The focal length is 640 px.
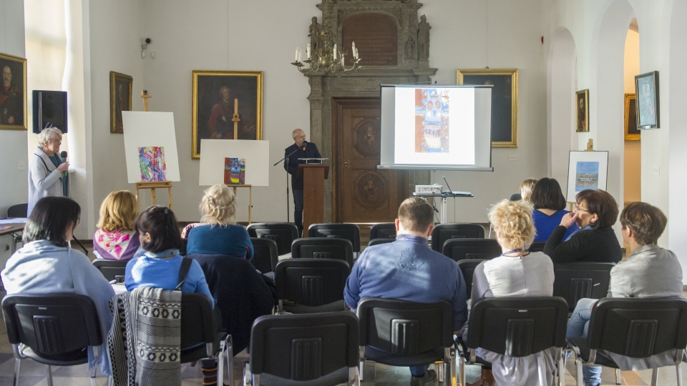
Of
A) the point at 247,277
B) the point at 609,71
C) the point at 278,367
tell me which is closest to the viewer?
the point at 278,367

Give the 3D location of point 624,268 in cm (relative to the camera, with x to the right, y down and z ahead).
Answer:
(134, 36, 304)

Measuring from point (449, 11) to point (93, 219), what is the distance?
22.0 feet

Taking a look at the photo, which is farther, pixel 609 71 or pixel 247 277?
pixel 609 71

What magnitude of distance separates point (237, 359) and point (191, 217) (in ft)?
23.2

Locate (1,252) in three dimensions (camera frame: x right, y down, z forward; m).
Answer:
(-3.63, 0.63, 6.75)

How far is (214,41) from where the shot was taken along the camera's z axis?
434 inches

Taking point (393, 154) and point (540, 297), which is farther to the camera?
point (393, 154)

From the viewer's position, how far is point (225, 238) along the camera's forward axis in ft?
11.3

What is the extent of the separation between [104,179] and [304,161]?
3016 mm

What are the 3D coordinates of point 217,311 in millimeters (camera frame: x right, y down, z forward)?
(-644, 608, 3268)

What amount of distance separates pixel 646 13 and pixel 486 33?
4086 millimetres

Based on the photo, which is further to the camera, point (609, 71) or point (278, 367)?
point (609, 71)

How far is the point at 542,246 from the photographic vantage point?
4.30 metres

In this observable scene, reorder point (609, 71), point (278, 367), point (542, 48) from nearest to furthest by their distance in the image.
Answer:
point (278, 367), point (609, 71), point (542, 48)

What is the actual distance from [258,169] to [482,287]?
6.66m

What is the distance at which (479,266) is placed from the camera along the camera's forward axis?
3.00 m

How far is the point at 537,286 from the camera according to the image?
294cm

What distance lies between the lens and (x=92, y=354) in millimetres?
3055

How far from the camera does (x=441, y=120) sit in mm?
9086

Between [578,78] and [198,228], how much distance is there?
7.38 m

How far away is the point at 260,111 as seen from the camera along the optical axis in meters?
11.0

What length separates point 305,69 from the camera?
10.8m
